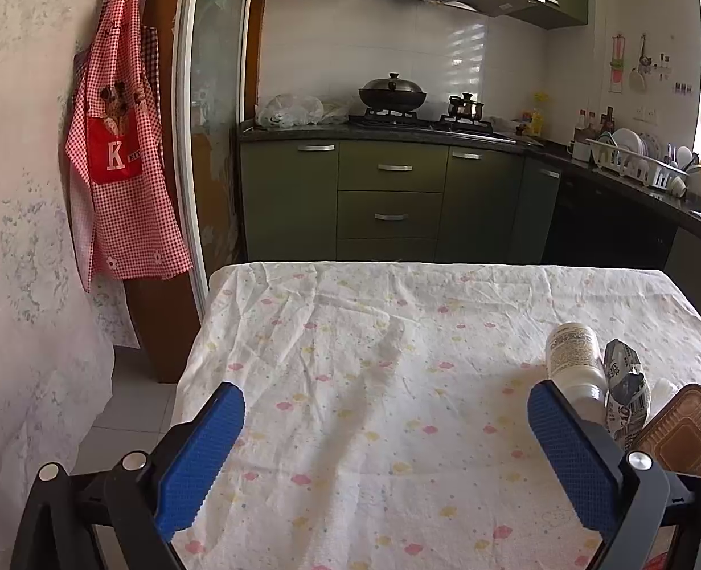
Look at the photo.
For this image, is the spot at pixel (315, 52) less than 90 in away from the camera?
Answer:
yes
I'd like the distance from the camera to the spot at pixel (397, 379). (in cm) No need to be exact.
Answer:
25
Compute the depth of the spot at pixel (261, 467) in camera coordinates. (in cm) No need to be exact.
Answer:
18
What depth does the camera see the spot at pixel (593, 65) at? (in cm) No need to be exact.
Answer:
130
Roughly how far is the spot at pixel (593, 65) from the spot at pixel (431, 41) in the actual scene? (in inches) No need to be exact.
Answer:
37
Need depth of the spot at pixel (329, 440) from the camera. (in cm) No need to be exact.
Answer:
20
